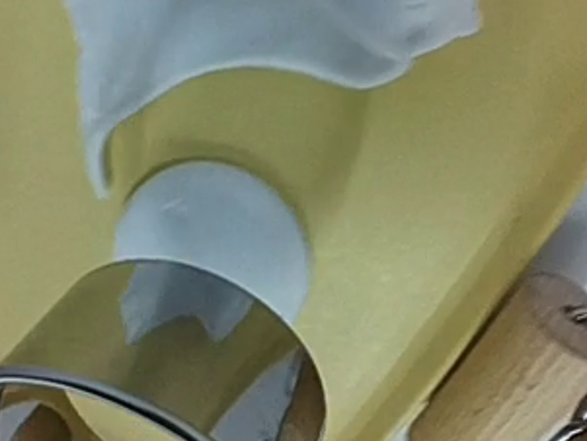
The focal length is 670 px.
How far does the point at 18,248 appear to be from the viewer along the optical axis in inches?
7.60

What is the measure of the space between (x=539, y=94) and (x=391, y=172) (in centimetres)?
4.2

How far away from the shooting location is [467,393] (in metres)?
0.161

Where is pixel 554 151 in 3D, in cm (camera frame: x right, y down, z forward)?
(6.5, -1.7, 15.9)

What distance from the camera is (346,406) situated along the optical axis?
0.641 ft

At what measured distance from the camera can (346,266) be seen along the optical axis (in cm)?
17.9

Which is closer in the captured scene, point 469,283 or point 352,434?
point 469,283

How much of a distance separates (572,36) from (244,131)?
0.280ft

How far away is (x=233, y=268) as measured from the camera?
0.584 feet

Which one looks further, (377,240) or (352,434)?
(352,434)

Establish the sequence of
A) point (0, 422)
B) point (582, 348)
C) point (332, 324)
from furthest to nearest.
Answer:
1. point (332, 324)
2. point (582, 348)
3. point (0, 422)

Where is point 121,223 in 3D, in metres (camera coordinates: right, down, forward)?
(-0.047, 0.001, 0.181)

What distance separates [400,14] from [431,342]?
0.090 metres

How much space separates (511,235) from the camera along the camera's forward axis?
0.166 metres

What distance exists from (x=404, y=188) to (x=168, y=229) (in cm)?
6.3

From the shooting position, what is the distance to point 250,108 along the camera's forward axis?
16.7 cm

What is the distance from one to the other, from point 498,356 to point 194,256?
8.2cm

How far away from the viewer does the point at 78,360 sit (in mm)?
84

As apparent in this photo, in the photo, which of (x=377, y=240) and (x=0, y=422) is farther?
(x=377, y=240)

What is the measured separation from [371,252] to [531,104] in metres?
0.056

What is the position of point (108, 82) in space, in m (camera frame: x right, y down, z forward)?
(-0.047, -0.034, 0.164)

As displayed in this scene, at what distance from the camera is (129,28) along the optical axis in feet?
0.509

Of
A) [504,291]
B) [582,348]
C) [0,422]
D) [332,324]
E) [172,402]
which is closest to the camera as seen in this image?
[172,402]
